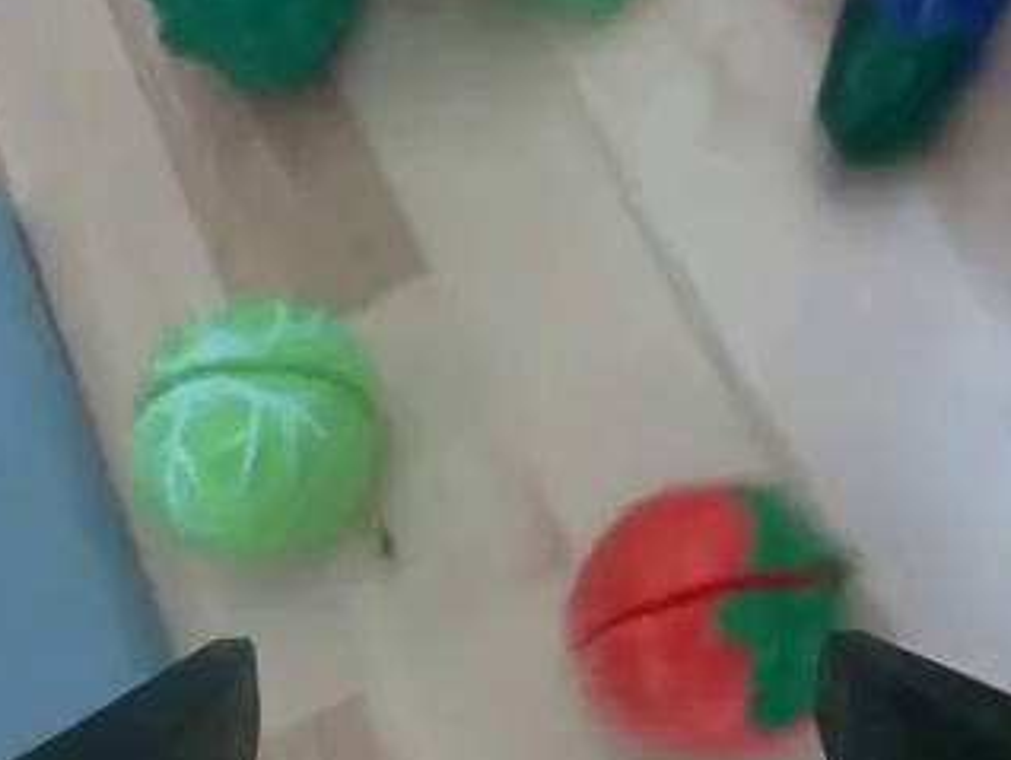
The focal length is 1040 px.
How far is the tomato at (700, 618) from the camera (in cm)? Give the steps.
Actual size ≈ 4.2 cm
Edges: (665, 752), (736, 485)
Size in pixels = √((736 − 665)² + (752 − 485)²) = 276 px
Distance from the camera = focal length × actual size / size in pixels = 1040 × 4.2 / 276 = 15.8 cm
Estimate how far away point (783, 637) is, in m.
0.15
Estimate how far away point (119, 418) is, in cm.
24.5
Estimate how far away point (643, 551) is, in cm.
15.8
